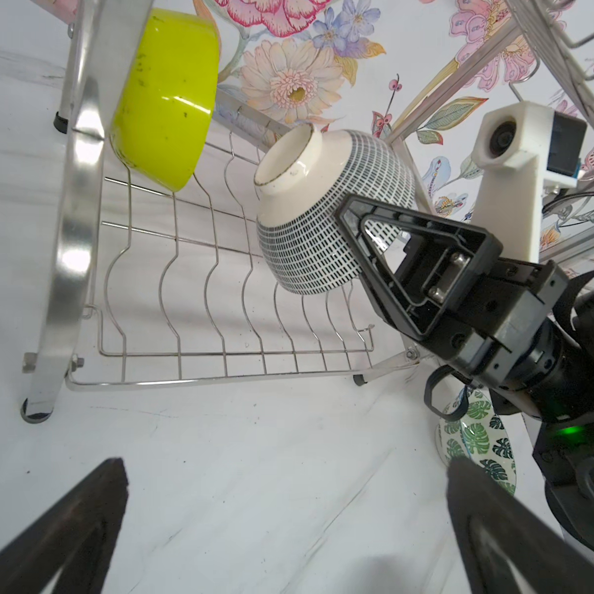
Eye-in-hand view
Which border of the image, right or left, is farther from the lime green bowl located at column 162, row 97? right
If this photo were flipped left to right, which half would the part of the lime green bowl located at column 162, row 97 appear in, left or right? right
